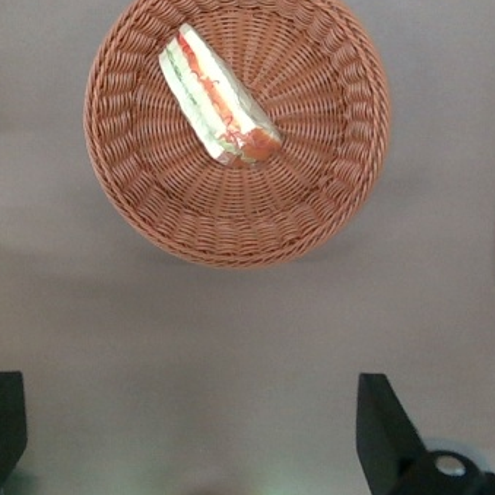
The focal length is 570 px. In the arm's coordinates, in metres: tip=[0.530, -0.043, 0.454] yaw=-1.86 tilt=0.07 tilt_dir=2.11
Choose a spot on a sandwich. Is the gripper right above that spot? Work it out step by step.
Sandwich: at (215, 101)
Spot straight below the gripper: (244, 156)
Offset right in the image ≈ -0.021 m
Offset up in the image ≈ 0.064 m
Image right, in the arm's axes = (cos(yaw), sin(yaw)) = (cos(-1.86), sin(-1.86)) = (-0.285, -0.958)
Image up, in the arm's axes = (-sin(yaw), cos(yaw)) = (0.958, -0.285)
Move = offset right × image right + offset up × image up = -0.021 × (-0.285, -0.958) + 0.064 × (0.958, -0.285) = (0.067, 0.002) m
New position = tip + move = (0.530, -0.043) + (0.067, 0.002) = (0.597, -0.041) m
Length of the move = √(0.067² + 0.002²) = 0.067 m
Lined up (within 0.02 m)? 0.067 ≥ 0.02, so no
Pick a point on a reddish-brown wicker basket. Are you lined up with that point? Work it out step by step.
Reddish-brown wicker basket: at (132, 178)
Spot straight below the gripper: (244, 156)
Offset right in the image ≈ -0.116 m
Offset up in the image ≈ -0.018 m
Image right, in the arm's axes = (cos(yaw), sin(yaw)) = (cos(-1.86), sin(-1.86)) = (-0.285, -0.958)
Image up, in the arm's axes = (-sin(yaw), cos(yaw)) = (0.958, -0.285)
Move = offset right × image right + offset up × image up = -0.116 × (-0.285, -0.958) + (-0.018) × (0.958, -0.285) = (0.016, 0.116) m
New position = tip + move = (0.530, -0.043) + (0.016, 0.116) = (0.546, 0.073) m
Length of the move = √(0.016² + 0.116²) = 0.117 m
Lined up (within 0.02 m)? 0.117 ≥ 0.02, so no
